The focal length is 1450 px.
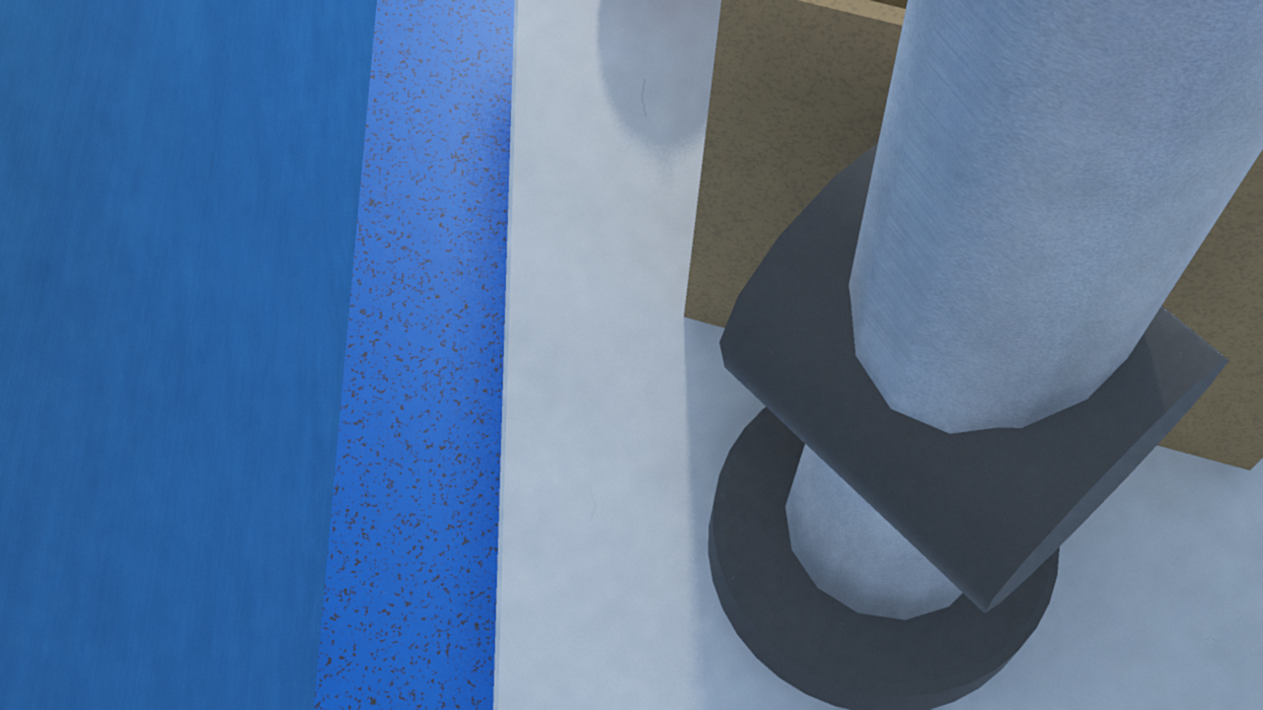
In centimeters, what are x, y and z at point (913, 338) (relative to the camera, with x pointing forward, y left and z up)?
(38.2, -7.4, 0.4)

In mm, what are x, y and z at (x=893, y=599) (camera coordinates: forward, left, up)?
(547, -99, -92)

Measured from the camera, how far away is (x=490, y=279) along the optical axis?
1492 millimetres

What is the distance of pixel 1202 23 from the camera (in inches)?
9.60

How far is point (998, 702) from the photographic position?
0.586 m

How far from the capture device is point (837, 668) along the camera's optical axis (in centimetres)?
55.5

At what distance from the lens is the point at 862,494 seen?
464 mm

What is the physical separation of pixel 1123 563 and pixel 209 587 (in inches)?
22.49

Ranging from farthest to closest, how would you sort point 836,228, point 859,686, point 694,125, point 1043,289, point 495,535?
point 495,535
point 694,125
point 859,686
point 836,228
point 1043,289

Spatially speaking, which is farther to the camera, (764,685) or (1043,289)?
(764,685)

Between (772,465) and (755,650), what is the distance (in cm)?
7.5

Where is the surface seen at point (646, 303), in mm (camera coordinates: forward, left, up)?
(671, -7, 24)

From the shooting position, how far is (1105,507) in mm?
628

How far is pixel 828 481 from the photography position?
507 millimetres

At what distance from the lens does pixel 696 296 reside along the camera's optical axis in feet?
2.130

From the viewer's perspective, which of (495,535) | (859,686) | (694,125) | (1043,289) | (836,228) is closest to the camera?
(1043,289)

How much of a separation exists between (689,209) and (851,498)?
0.786ft

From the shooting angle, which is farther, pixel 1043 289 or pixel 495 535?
pixel 495 535

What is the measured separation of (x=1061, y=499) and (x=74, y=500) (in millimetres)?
471

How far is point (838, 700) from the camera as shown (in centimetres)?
57.2

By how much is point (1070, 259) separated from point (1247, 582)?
35.7cm

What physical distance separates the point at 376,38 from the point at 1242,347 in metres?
1.250

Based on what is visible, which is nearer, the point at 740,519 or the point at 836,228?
the point at 836,228
